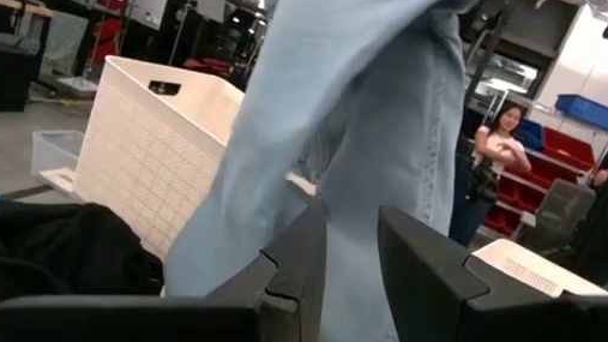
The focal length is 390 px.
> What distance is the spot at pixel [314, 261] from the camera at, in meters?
The depth is 0.076 meters.
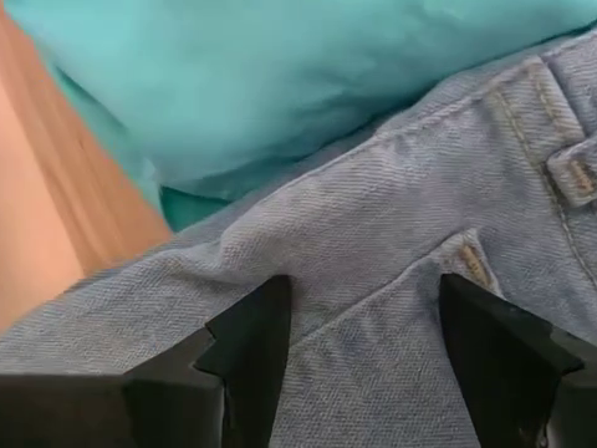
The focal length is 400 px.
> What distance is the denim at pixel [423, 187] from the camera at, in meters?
The depth is 0.102 meters.
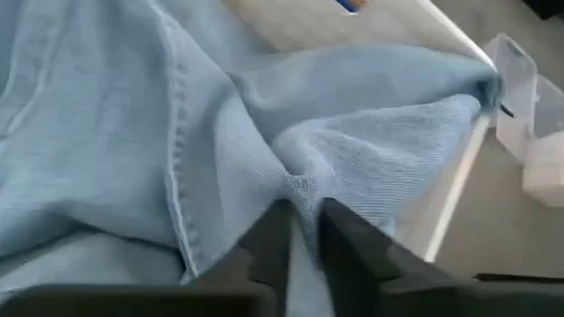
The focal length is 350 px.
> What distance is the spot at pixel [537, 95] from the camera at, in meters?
The depth is 2.382 meters.
